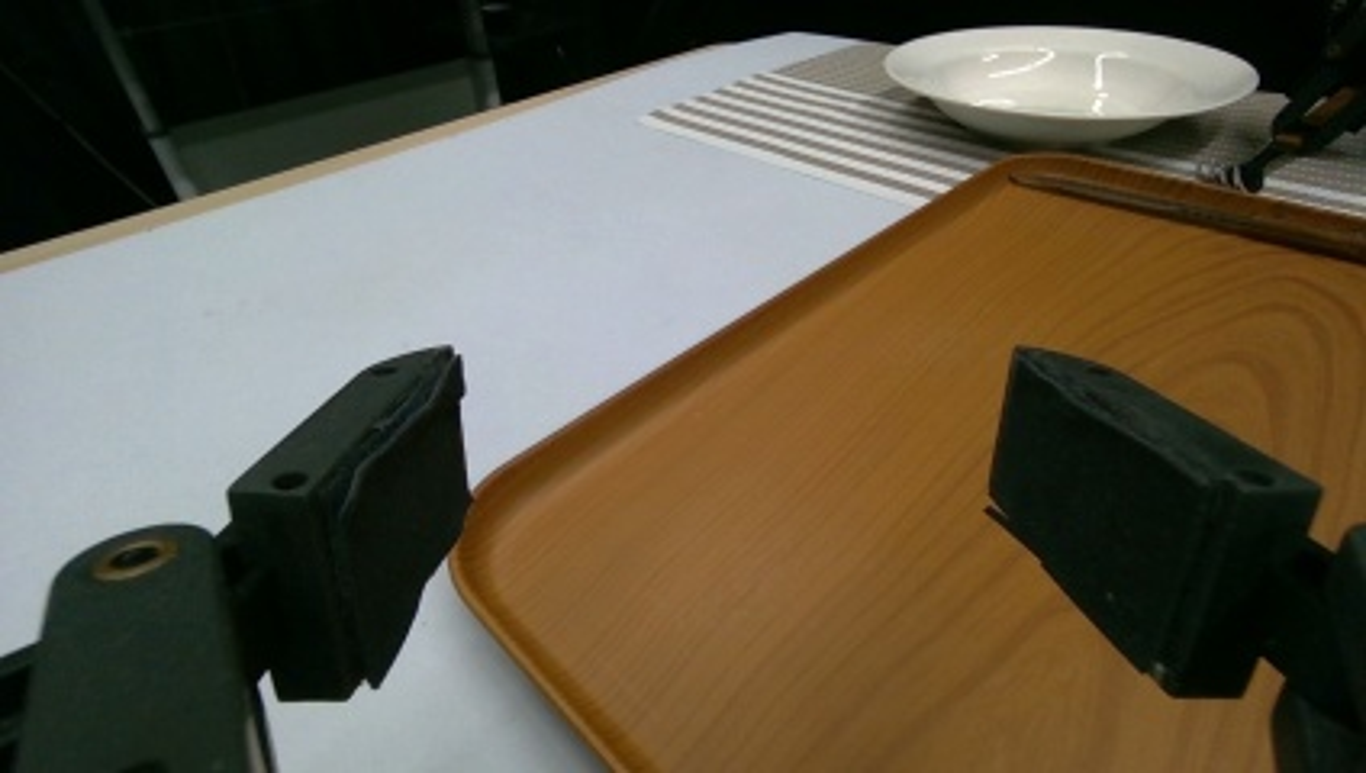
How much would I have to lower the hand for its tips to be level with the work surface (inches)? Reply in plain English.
The tool tip's height over the work surface is 3.6 inches.
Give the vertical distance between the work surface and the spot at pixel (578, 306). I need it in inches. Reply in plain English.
Relative to the work surface, the height of the spot at pixel (578, 306) is 0.0 inches.
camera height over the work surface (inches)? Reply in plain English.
The camera is 6.4 inches above the work surface.
